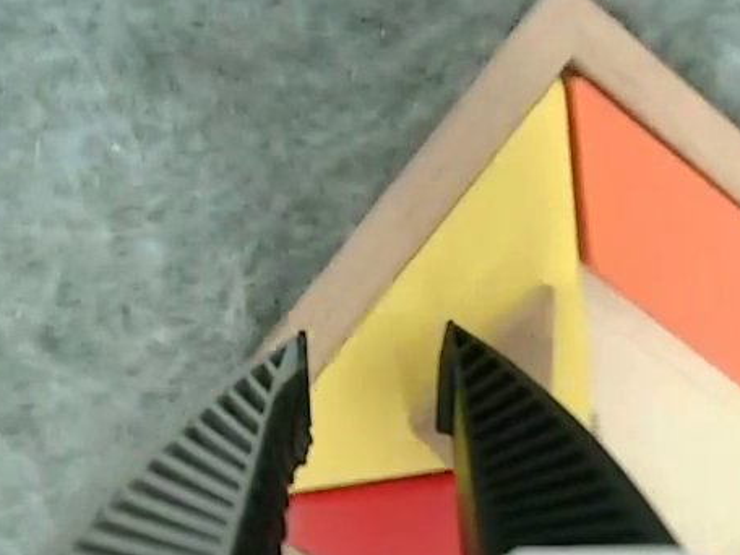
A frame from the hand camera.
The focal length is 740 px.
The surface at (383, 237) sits 12.2 cm from the camera.
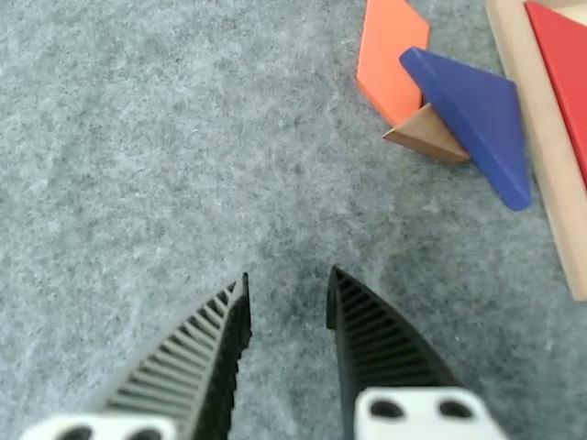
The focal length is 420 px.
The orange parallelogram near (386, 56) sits 15.5 cm from the camera.
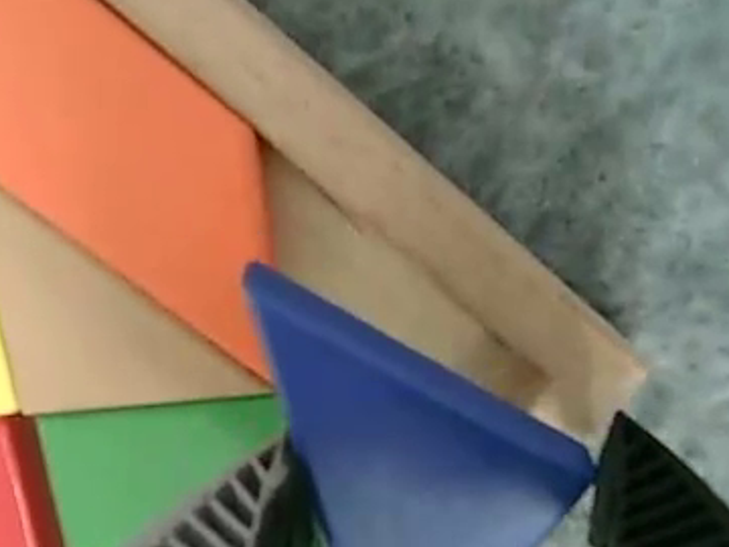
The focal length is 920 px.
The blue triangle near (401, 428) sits 10.8 cm from the camera.
